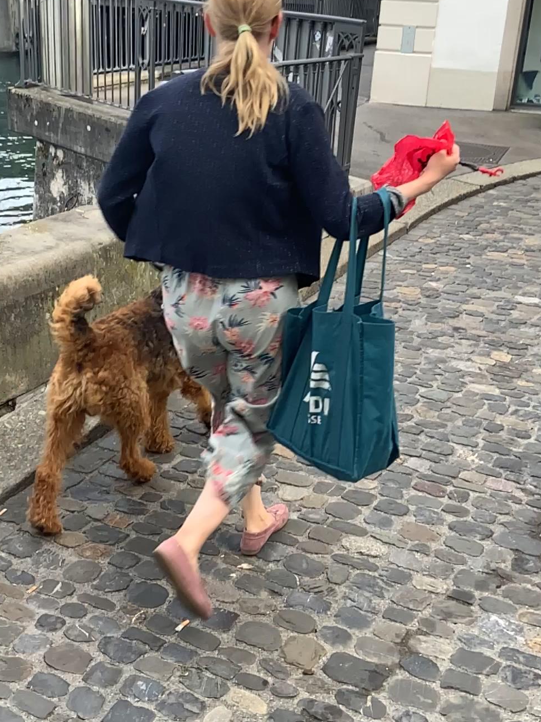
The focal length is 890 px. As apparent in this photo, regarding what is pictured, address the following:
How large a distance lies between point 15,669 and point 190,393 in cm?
79

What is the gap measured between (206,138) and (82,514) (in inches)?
51.6

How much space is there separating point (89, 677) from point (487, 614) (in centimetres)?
101

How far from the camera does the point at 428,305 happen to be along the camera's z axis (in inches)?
179

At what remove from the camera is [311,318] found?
2.01 meters

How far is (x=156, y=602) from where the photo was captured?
2.35 m

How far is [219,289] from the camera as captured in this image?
6.66ft

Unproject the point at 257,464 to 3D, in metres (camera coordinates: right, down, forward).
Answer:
(-0.04, 0.32, 2.72)

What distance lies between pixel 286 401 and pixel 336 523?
68 centimetres

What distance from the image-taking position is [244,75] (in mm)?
1887

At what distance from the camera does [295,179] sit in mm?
1966

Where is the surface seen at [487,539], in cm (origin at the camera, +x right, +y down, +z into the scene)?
(64, 52, 261)

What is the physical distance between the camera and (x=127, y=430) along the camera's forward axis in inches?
108

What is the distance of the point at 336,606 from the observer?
2320mm

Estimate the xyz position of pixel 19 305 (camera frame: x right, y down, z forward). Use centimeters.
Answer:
(-91, -20, 322)

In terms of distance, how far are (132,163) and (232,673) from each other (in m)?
1.20

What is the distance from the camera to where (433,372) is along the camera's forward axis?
3766mm

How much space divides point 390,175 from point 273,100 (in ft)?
1.05
